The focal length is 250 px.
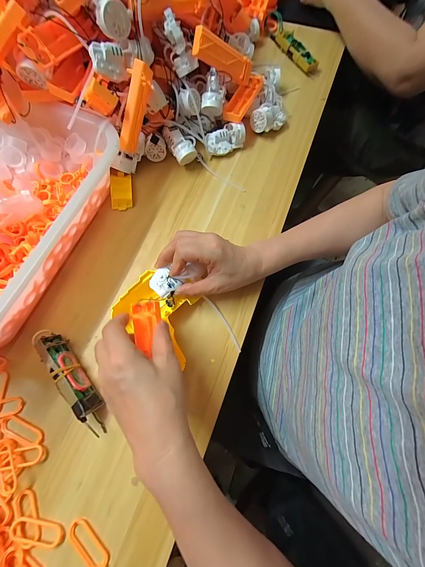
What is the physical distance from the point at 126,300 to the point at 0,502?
0.259m

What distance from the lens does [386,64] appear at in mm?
476

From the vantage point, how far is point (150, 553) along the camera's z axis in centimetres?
27.4

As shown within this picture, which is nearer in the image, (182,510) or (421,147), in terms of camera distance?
(182,510)

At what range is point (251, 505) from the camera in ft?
1.670

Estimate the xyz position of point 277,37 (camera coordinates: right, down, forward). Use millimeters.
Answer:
(139, -529, 537)

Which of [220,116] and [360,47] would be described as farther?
[360,47]

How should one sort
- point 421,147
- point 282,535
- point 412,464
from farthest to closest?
point 421,147
point 282,535
point 412,464

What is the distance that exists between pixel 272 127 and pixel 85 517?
0.620 m

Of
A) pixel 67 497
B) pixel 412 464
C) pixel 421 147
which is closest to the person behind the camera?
pixel 412 464

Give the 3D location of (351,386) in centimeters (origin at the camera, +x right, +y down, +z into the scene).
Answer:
(11.6, 8.5, 20.8)

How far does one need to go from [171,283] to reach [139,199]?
0.176 metres

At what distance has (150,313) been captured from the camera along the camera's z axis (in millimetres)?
280

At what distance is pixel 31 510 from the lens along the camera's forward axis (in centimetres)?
27.8

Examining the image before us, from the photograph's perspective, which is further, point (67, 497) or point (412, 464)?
point (67, 497)

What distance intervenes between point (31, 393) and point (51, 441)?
0.065 metres

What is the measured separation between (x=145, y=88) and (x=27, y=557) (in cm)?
57.2

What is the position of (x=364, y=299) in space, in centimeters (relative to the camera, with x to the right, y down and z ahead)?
(13.7, 1.4, 22.5)

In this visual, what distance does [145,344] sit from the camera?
0.296 meters

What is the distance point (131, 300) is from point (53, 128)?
30.3cm

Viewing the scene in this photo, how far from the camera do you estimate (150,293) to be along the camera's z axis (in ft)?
1.112

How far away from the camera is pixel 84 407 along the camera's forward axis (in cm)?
29.0

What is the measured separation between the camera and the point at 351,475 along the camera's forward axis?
183 millimetres
